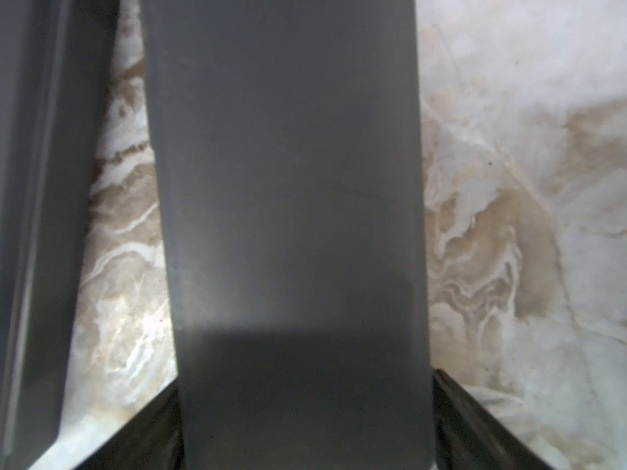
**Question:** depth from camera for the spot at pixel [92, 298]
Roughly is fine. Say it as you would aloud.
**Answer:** Four inches.

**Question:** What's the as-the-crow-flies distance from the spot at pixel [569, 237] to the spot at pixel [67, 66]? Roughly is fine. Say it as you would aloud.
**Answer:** Seven inches.

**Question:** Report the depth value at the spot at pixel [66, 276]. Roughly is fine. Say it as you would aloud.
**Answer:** Three inches.

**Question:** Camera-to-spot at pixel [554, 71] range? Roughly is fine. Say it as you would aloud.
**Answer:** Four inches.

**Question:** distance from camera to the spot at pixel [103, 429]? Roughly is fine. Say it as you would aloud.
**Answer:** Four inches.

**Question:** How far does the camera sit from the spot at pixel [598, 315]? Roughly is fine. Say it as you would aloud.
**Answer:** Four inches.

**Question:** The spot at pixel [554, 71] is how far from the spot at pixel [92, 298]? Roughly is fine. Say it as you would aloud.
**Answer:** Seven inches.

